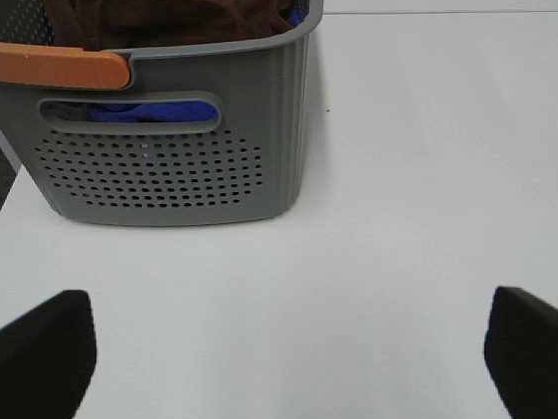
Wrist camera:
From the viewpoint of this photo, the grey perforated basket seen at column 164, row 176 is 38.9 centimetres away.
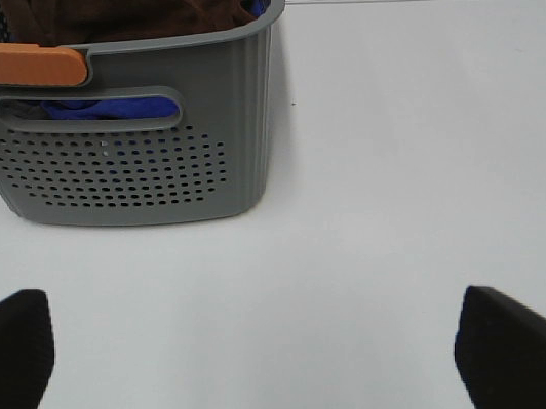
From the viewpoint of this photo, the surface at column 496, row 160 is 50.3 centimetres away.
